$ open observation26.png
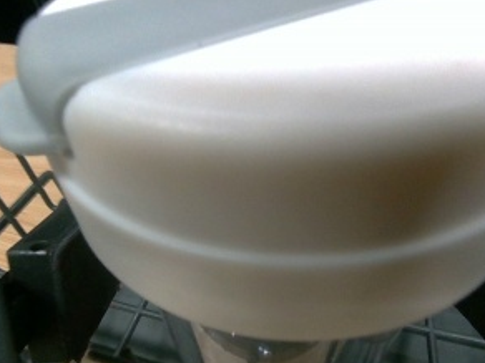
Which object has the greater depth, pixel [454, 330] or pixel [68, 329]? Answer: pixel [454, 330]
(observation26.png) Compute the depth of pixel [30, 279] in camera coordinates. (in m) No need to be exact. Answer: 0.06
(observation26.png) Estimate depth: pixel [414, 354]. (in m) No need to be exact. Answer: 0.15
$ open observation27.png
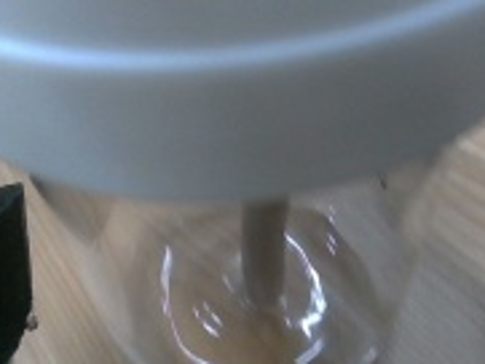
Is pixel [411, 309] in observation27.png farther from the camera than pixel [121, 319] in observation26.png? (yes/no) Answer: no
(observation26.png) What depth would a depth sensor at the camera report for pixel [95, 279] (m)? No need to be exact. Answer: 0.07
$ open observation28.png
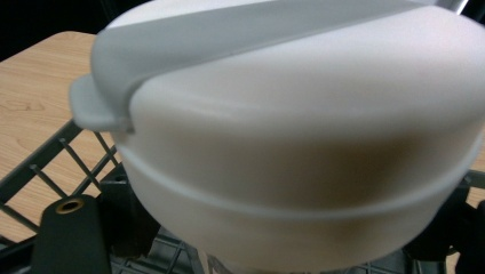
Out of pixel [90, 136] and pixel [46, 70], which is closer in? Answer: pixel [90, 136]
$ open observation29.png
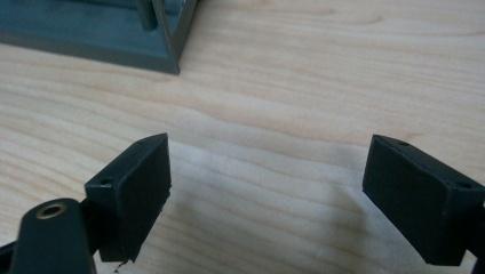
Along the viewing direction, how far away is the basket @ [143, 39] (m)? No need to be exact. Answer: 0.14
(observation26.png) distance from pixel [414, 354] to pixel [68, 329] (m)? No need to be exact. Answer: 0.15
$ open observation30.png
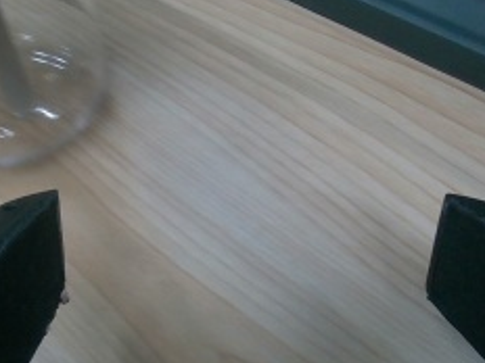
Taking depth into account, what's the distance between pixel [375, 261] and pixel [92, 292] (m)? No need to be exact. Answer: 0.08
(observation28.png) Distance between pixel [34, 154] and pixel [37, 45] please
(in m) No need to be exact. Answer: 0.44
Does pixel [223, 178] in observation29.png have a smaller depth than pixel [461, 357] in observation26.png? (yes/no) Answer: yes
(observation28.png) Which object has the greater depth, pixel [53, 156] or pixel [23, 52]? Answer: pixel [23, 52]
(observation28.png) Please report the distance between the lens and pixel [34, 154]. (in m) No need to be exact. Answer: 0.13
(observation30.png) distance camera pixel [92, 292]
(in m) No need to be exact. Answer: 0.12
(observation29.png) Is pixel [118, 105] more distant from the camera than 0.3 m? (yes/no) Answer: no
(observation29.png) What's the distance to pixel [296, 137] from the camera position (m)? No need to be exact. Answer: 0.12
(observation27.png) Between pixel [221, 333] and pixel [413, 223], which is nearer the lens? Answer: pixel [221, 333]
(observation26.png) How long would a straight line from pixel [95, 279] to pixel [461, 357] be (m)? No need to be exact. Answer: 0.15
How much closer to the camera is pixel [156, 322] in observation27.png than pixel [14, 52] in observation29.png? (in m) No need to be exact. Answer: 0.02
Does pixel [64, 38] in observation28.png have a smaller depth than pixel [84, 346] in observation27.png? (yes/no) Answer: no
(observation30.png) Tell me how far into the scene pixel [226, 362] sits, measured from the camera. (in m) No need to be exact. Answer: 0.11
